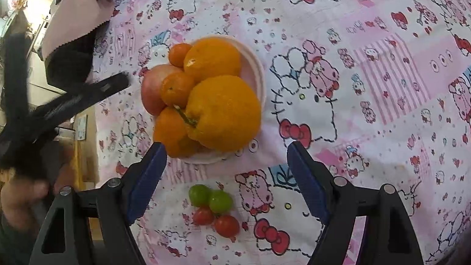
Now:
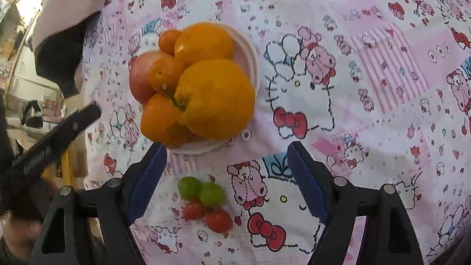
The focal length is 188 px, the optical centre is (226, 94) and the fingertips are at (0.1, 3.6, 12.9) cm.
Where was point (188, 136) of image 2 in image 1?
[197, 146]
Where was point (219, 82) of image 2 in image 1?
[227, 97]
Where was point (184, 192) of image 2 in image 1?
[194, 199]
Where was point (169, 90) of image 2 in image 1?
[180, 109]
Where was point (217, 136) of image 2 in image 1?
[226, 147]
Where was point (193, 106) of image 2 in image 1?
[203, 121]
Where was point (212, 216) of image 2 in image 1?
[220, 221]
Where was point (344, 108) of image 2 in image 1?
[347, 120]
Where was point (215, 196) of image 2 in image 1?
[224, 203]
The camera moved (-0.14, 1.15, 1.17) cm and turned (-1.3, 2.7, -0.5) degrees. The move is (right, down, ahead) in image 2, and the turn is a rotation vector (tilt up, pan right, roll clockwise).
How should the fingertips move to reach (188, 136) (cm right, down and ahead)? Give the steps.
In image 1: (197, 146)
Lens distortion: small
Corrected for the turn = (197, 146) rotated by (1.3, -2.7, 0.5) degrees = (188, 142)
Parallax in y = 142 - 136 = 6 px, too small to triangulate
Depth ~ 23.0 cm
Right of the camera ~ -4.9 cm
Down from the camera ~ 5.2 cm
From the fingertips = (right, down, depth) - fingertips = (-4.9, 5.2, 23.0) - (0.1, 3.6, 12.9) = (-5.0, 1.6, 10.1) cm
Between the fingers? no
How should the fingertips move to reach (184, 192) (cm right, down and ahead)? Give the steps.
In image 1: (194, 199)
Lens distortion: too large to triangulate
Depth ~ 22.0 cm
Right of the camera ~ -5.6 cm
Down from the camera ~ 12.9 cm
From the fingertips = (right, down, depth) - fingertips = (-5.6, 12.9, 22.0) - (0.1, 3.6, 12.9) = (-5.7, 9.3, 9.1) cm
Between the fingers? no
